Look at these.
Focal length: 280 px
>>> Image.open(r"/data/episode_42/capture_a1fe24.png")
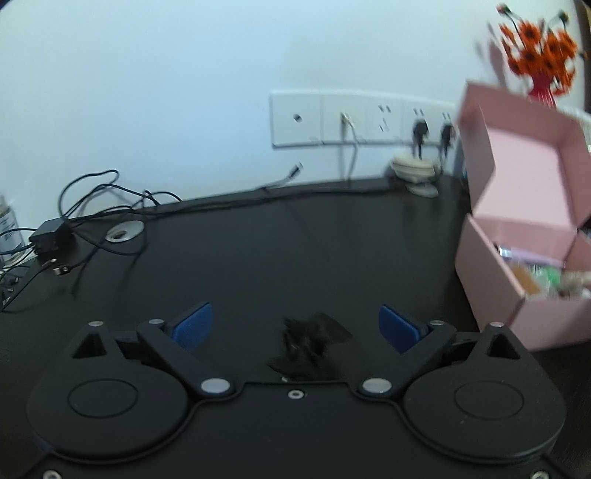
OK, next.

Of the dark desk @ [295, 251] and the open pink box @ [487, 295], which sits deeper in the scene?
The dark desk
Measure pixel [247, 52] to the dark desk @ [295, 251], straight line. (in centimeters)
32.5 centimeters
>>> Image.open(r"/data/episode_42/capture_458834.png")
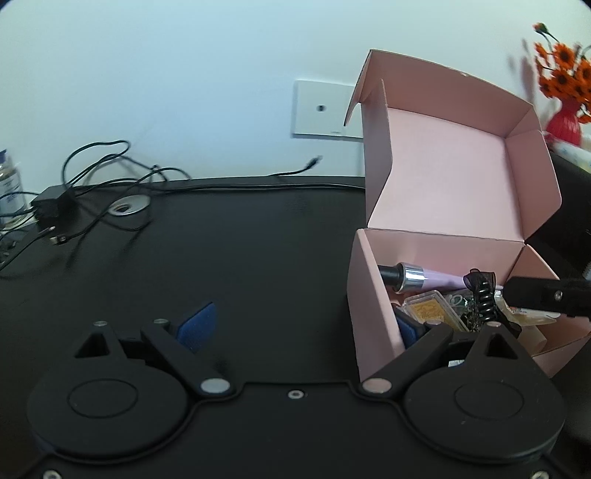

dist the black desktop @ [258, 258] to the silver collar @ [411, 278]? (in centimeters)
13.6 centimeters
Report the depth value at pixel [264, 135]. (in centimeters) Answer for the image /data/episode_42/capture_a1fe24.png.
43.3 centimeters
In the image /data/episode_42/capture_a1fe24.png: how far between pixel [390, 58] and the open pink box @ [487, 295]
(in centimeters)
46.1 centimeters
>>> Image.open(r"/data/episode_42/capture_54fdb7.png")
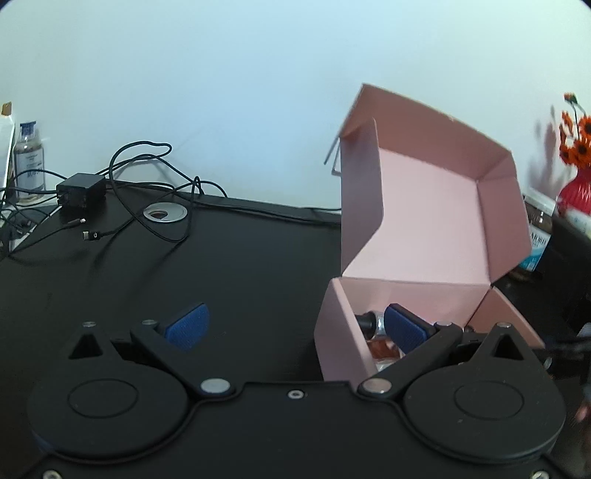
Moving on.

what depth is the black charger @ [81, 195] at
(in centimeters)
27.4 centimeters
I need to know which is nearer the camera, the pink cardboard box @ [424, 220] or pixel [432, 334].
Pixel [432, 334]
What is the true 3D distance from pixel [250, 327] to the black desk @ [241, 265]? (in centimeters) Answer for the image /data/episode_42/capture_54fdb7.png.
8.4 centimeters
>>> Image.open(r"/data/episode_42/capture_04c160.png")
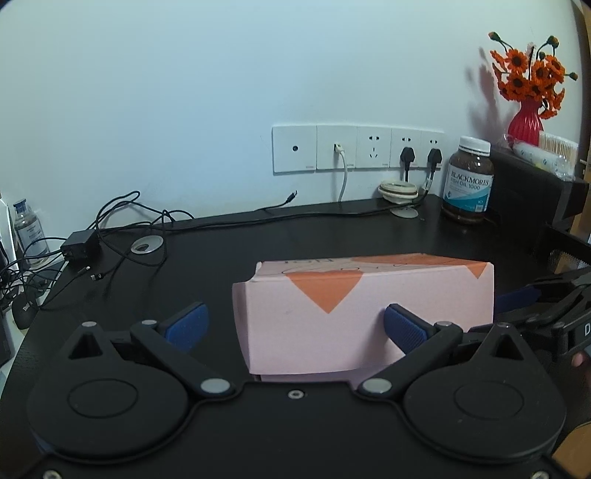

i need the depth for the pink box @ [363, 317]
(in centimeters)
14.0 centimeters
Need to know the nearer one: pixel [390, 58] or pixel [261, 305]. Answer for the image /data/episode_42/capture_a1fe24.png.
Pixel [261, 305]
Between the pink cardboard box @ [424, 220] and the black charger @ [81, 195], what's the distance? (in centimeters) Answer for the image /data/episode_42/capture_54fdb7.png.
39.0 centimeters
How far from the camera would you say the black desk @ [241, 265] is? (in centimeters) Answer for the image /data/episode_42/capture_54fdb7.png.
27.2 centimeters
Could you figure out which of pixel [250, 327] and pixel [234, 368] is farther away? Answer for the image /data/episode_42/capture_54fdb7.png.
Pixel [250, 327]
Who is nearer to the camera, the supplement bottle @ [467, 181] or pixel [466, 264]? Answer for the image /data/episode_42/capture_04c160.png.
Pixel [466, 264]
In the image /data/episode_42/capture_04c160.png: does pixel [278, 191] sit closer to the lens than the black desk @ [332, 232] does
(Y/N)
N
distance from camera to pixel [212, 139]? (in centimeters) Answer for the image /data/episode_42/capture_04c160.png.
46.7 centimeters
